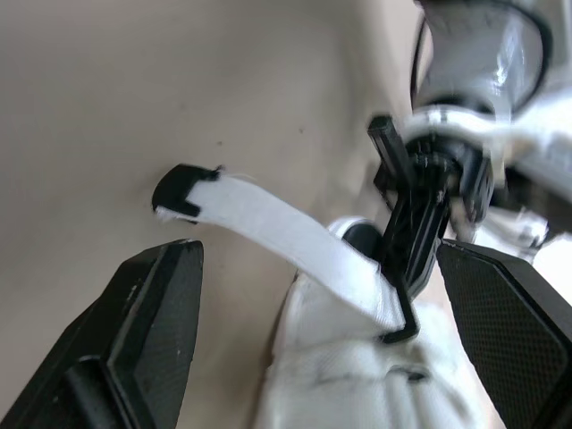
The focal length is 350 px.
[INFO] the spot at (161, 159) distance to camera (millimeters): 129
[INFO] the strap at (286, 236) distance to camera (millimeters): 111
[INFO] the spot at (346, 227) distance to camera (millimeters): 190
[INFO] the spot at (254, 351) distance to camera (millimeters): 150
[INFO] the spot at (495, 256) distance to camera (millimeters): 80
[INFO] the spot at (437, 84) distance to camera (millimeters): 212
